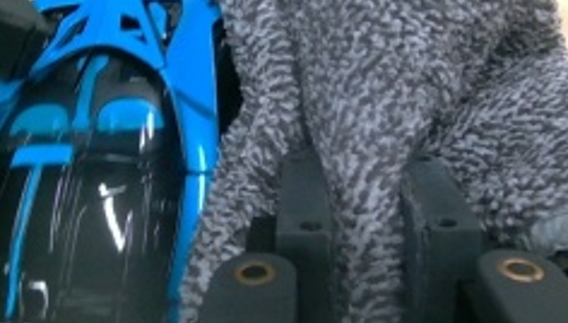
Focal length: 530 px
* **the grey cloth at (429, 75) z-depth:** 3.1 inches
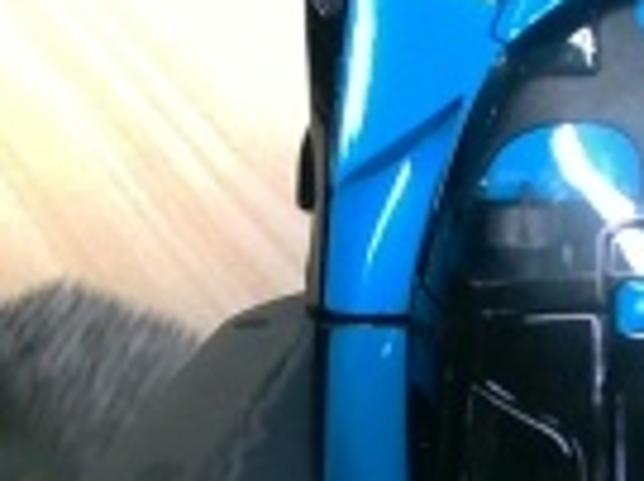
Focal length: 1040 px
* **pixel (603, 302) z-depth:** 2.9 inches
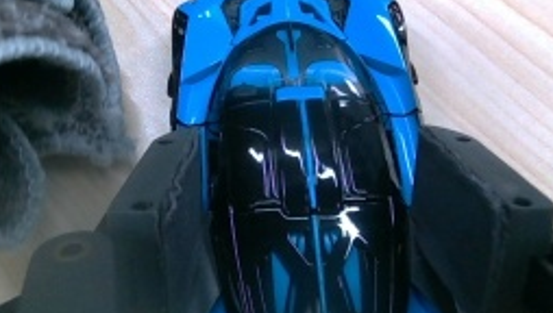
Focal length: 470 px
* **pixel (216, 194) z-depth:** 3.5 inches
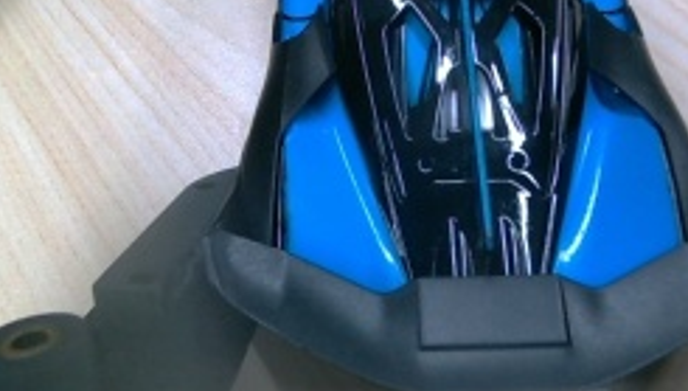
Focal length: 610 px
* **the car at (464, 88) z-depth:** 3.0 inches
